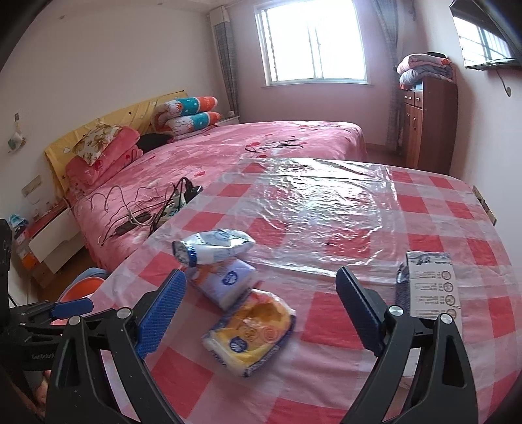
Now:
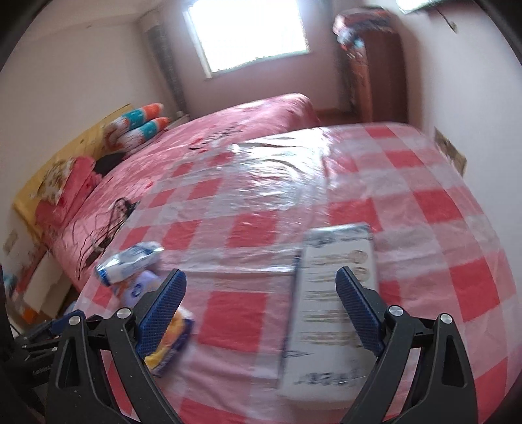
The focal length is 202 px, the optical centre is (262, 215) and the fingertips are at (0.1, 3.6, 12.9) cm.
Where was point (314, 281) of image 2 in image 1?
[420, 289]
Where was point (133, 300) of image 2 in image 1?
[225, 288]
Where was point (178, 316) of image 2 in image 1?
[284, 312]
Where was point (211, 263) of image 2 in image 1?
[310, 265]
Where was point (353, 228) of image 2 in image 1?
[440, 255]
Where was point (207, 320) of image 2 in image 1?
[313, 318]
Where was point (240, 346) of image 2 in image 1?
[347, 344]
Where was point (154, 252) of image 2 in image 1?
[249, 242]
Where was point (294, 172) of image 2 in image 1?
[375, 199]
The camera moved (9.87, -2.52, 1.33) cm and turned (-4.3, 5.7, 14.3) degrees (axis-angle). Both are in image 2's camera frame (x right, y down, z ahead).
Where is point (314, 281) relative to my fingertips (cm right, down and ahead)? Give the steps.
Match in image 1: (420, 289)
Lens distortion: too large to triangulate
Depth by eye: about 12.9 cm
Right of the camera: about 3.5 cm
Down from the camera: about 4.5 cm
Offset = (right, down, depth) - fingertips = (3.5, 4.5, 12.9) - (0.1, 3.6, 12.9) = (3.4, 0.9, 0.0) cm
Between the fingers? maybe
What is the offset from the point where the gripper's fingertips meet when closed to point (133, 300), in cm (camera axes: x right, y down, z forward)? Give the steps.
Match in image 1: (225, 288)
Lens distortion: too large to triangulate
Depth by eye: about 16.5 cm
Right of the camera: about -13.5 cm
Down from the camera: about 8.9 cm
Offset = (right, down, depth) - fingertips = (-13.5, 8.9, 16.5) - (0.1, 3.6, 12.9) = (-13.6, 5.3, 3.6) cm
Between the fingers? no
